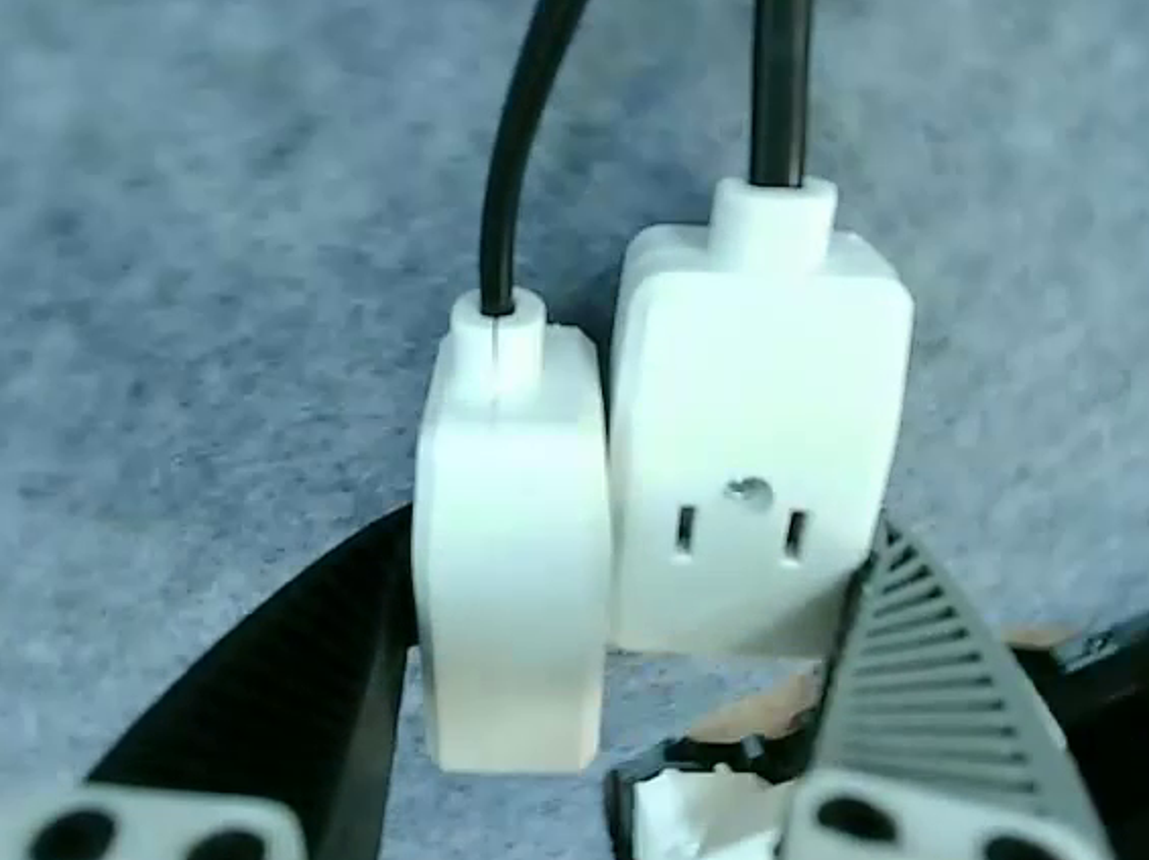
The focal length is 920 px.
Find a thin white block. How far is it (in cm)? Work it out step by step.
Pixel: (507, 527)
Edge pixels: (413, 531), (609, 531)
Apparent span = 609 − 413 = 196 px
True span ≈ 2.1 cm
Depth = focal length × true span ÷ apparent span = 920 × 2.1 ÷ 196 = 9.9 cm
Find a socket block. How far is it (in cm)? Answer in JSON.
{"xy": [761, 442], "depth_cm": 9.8}
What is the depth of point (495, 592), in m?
0.10
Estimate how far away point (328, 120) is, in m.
0.09
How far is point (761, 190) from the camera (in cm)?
8.8
